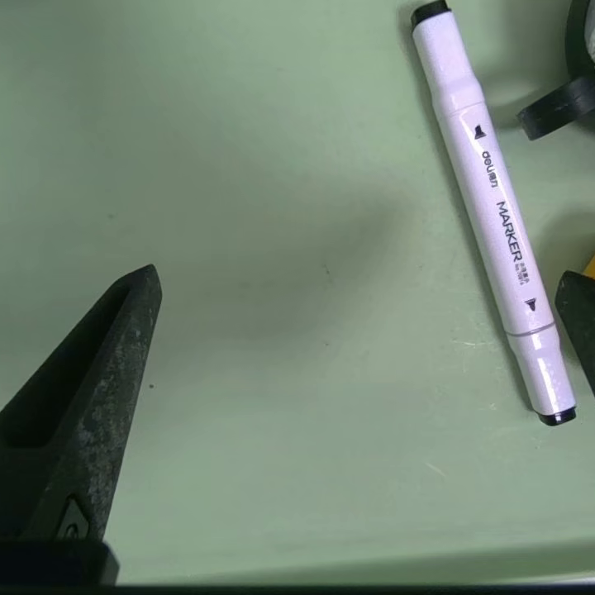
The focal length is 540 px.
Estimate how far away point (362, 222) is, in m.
0.20
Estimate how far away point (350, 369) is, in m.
0.20
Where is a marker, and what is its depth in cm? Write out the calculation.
Location: (490, 207)
Opposite edges: (470, 221), (518, 205)
Size in the image = √((518 − 470)² + (221 − 205)²) = 51 px
Actual size ≈ 1.6 cm
Depth = focal length × actual size ÷ size in the image = 540 × 1.6 ÷ 51 = 16.9 cm
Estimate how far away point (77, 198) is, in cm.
19.4
